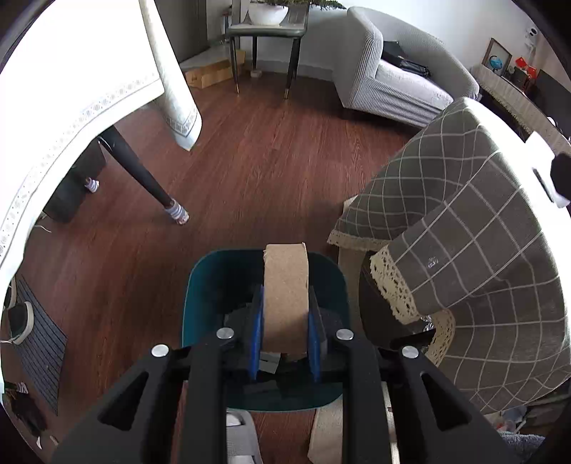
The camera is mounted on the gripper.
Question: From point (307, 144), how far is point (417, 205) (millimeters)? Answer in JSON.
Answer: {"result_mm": 662}

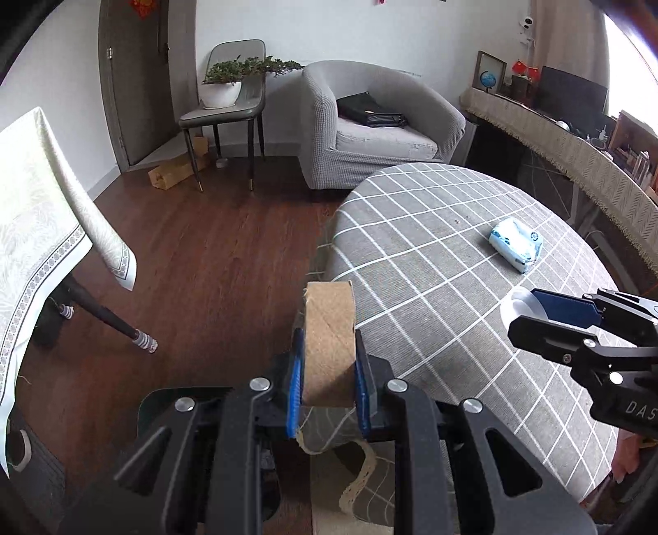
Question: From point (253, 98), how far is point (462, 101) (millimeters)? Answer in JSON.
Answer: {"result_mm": 1302}

